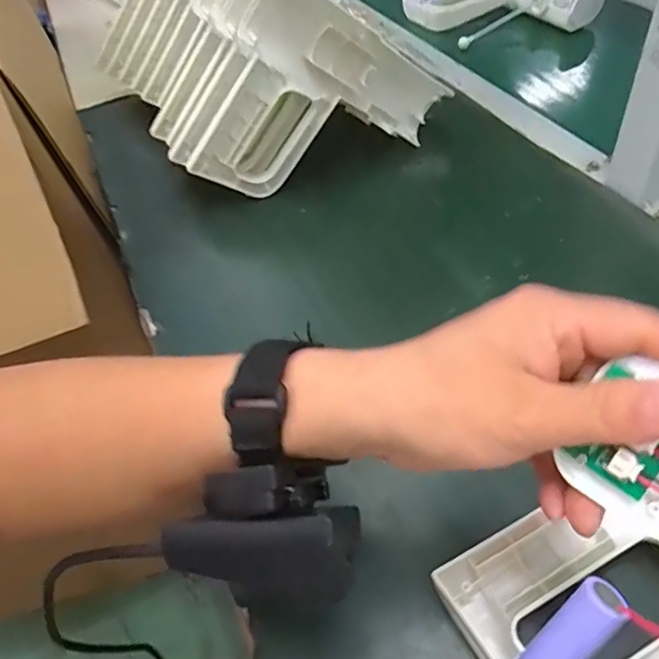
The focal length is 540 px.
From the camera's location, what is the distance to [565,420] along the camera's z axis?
0.538ft

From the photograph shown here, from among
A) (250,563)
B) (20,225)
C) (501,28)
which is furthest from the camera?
(501,28)

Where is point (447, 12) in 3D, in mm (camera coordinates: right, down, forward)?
(164, -439, 726)

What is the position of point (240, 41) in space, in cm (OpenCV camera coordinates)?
(-7.5, -24.5, 45.3)

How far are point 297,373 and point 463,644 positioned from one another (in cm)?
17.1

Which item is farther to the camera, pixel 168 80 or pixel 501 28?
pixel 501 28

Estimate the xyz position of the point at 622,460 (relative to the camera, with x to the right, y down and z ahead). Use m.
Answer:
(0.092, 0.041, 0.166)

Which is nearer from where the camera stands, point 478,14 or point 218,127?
point 218,127

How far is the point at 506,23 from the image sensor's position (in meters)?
0.697

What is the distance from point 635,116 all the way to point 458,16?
42.6cm

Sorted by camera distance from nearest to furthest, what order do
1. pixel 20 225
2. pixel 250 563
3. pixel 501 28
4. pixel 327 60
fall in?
pixel 250 563, pixel 327 60, pixel 20 225, pixel 501 28

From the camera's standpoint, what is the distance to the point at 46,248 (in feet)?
1.945

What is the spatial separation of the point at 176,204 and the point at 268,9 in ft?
0.623

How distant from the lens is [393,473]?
315mm

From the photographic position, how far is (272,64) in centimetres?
46.1

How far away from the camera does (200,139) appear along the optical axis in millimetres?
487

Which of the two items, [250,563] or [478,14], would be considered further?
[478,14]

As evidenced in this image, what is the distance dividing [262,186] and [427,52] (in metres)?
0.360

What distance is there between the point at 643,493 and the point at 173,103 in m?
0.530

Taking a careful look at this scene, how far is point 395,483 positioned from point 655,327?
0.598ft

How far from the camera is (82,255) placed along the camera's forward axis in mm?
609

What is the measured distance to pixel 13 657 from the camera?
983mm

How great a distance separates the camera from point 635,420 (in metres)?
0.158
